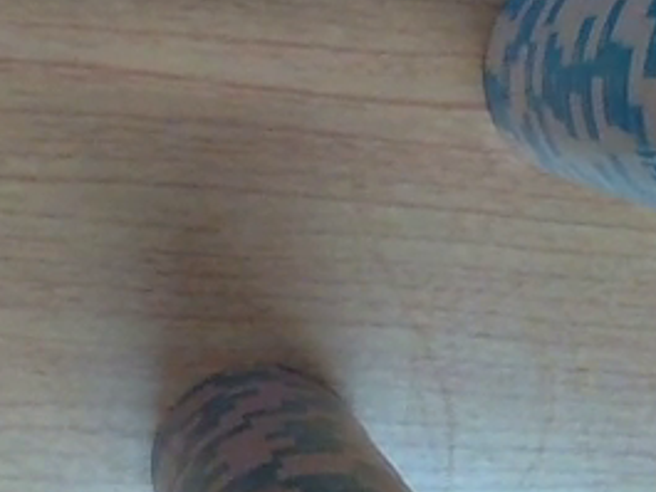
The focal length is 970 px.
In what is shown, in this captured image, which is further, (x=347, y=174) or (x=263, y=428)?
(x=347, y=174)

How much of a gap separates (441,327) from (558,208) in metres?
0.03

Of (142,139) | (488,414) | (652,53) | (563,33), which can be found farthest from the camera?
(488,414)

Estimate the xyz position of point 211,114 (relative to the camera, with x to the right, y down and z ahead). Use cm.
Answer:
(-2.0, -2.2, 16.7)

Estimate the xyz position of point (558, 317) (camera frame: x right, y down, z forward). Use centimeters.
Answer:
(4.3, 1.4, 18.6)

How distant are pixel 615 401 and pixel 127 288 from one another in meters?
0.10

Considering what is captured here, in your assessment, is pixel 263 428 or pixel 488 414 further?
pixel 488 414

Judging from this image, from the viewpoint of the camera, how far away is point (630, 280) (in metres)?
0.19

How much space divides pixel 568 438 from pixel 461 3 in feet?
0.28

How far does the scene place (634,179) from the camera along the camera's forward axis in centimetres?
13.0

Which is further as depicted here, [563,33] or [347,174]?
[347,174]

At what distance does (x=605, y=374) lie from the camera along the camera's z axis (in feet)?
0.62

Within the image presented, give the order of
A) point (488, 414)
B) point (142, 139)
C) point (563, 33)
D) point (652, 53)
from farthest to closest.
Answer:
point (488, 414) → point (142, 139) → point (563, 33) → point (652, 53)

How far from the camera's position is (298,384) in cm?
16.8

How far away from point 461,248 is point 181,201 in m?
0.05

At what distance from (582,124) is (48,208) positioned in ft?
0.29

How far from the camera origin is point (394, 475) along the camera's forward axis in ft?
0.45

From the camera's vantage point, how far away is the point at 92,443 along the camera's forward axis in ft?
0.57

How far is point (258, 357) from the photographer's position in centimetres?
17.6

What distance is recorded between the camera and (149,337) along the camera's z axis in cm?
17.2

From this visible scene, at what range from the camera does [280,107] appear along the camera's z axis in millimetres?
169

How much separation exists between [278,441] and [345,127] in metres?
0.06

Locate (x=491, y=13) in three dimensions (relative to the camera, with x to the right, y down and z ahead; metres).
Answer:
(0.028, -0.040, 0.173)
